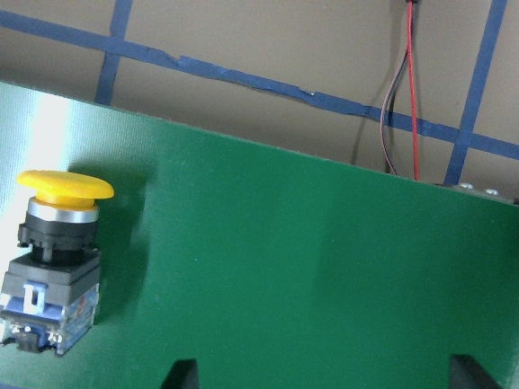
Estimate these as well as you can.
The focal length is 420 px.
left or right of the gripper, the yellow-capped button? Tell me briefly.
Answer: My answer: left.
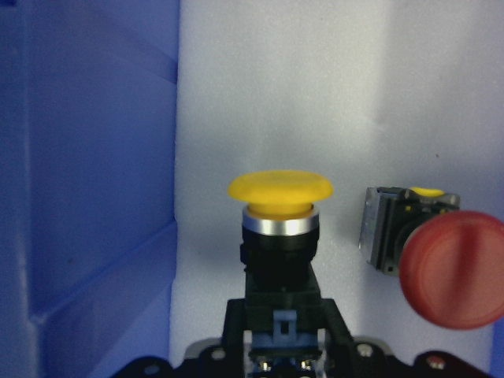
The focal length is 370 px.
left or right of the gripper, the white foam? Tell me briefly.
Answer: My answer: right.
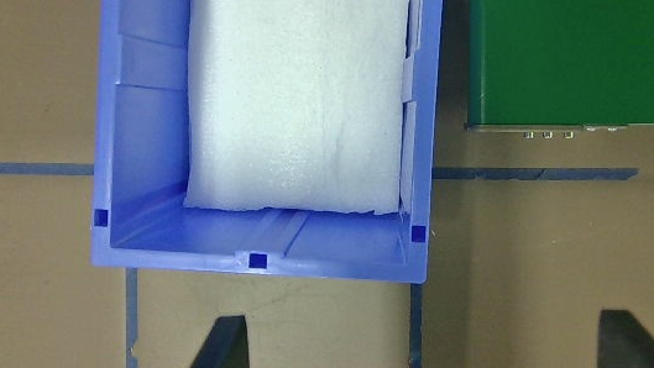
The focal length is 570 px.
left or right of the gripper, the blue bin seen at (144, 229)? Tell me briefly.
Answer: My answer: left.
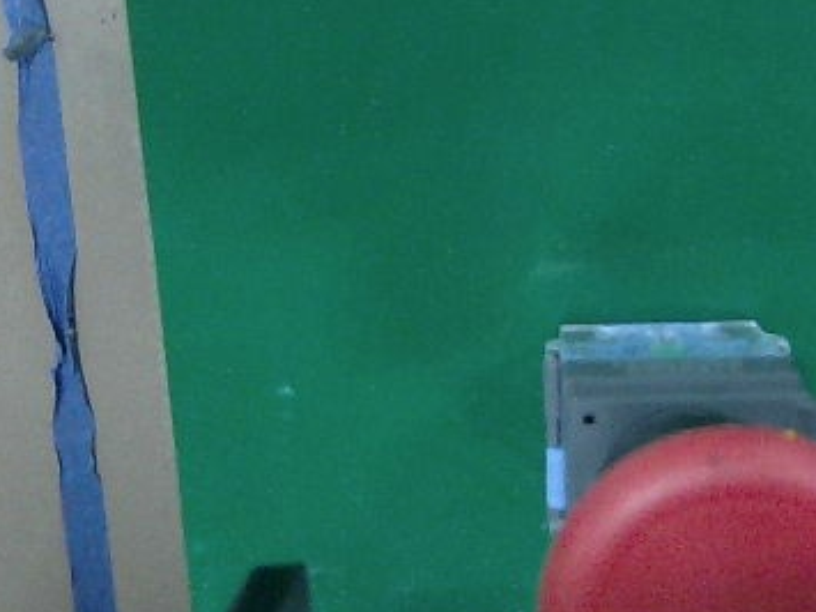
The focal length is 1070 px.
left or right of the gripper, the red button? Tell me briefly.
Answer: My answer: right.
